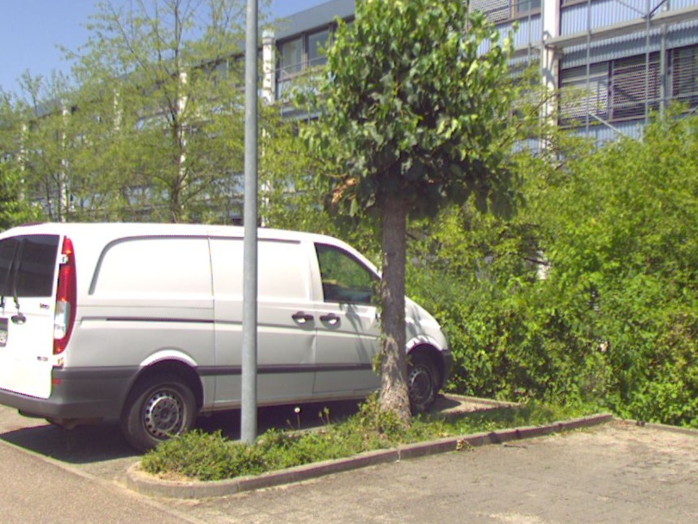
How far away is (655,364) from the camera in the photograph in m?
8.68

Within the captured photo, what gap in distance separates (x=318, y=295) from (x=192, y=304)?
1453 millimetres

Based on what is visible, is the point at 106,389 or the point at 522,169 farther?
the point at 522,169

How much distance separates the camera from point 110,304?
652 centimetres

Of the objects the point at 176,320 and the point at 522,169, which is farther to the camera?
the point at 522,169

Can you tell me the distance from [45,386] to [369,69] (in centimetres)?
360

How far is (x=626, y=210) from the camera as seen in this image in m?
10.2

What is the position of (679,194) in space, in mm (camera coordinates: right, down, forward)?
(3396, -679, 9332)

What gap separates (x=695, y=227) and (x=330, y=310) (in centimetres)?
418

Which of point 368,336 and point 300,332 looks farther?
point 368,336

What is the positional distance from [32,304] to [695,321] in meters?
6.23

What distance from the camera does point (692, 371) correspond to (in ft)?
27.6

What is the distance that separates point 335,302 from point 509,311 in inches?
97.5

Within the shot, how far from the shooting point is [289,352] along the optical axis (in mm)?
7752

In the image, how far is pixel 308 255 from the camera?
8090 mm

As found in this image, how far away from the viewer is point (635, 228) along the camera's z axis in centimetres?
1046

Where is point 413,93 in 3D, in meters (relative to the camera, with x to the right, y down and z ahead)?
(0.52, -1.35, 7.18)

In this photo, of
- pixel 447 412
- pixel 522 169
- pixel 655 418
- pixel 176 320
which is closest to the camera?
pixel 176 320

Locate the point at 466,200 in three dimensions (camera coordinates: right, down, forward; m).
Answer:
(0.97, -0.50, 7.38)

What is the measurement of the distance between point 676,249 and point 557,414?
354cm

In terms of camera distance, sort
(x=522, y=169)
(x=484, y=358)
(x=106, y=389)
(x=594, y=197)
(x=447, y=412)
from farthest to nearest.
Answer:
(x=594, y=197) → (x=484, y=358) → (x=447, y=412) → (x=522, y=169) → (x=106, y=389)

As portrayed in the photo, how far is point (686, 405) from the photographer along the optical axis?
8420 millimetres

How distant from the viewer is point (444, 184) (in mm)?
7024
